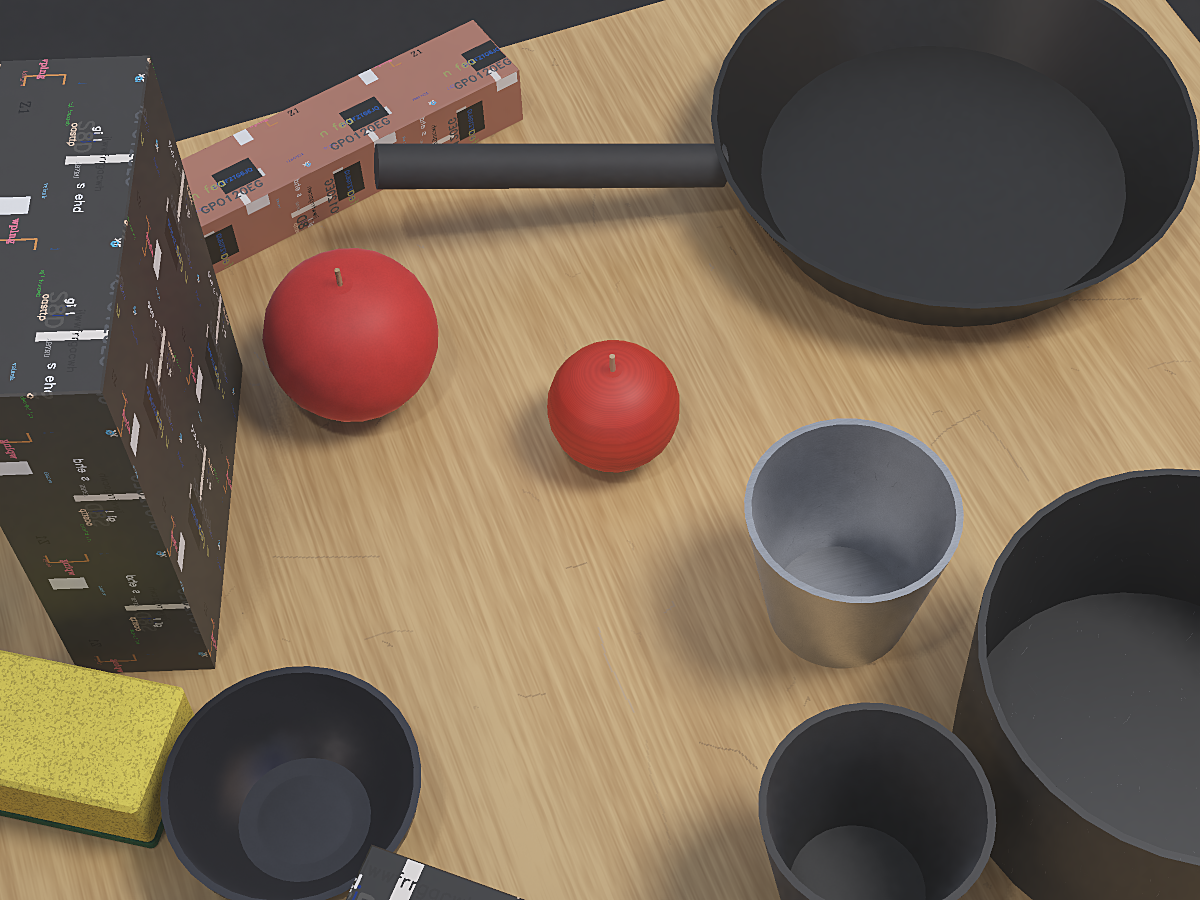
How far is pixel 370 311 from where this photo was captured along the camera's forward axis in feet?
2.797

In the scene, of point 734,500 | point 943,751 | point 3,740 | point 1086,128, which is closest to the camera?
point 943,751

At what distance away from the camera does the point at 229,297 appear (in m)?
0.950

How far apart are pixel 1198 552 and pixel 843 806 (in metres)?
0.188

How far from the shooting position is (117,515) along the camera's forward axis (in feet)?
2.386

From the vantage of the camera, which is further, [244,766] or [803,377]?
[803,377]

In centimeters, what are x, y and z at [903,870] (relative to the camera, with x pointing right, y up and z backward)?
(12.3, -17.0, -77.1)

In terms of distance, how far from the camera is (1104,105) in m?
0.996

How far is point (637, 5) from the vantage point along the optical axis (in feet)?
6.329

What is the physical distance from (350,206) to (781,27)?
24.4cm

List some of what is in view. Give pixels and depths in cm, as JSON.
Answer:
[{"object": "bowl", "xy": [290, 785], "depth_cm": 79.8}]

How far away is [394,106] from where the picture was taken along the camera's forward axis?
0.969m

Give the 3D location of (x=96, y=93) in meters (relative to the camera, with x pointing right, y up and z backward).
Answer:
(-0.196, 0.139, -0.742)

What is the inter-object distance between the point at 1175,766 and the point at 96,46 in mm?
1448

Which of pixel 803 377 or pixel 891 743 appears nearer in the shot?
pixel 891 743

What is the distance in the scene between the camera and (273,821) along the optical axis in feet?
2.589

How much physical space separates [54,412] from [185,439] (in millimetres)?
123

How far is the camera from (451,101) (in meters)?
0.970
